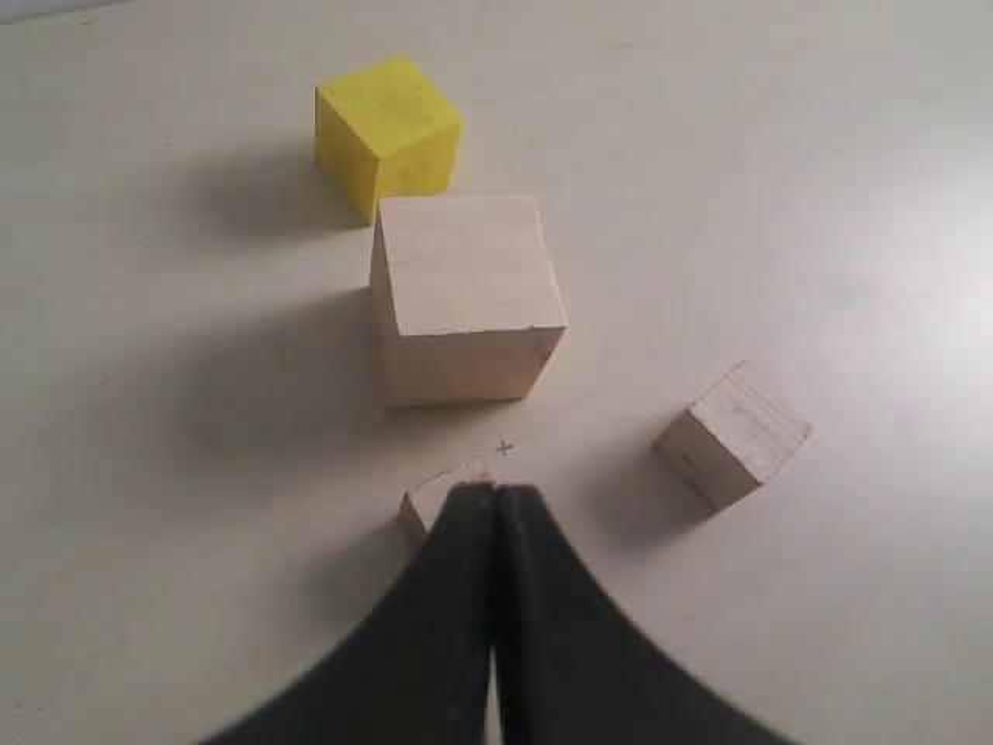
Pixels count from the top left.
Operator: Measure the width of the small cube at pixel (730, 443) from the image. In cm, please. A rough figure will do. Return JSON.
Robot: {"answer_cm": 7}
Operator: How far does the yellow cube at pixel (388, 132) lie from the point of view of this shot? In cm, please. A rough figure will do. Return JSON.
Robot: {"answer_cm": 42}
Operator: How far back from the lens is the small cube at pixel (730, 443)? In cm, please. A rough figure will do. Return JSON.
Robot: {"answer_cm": 38}
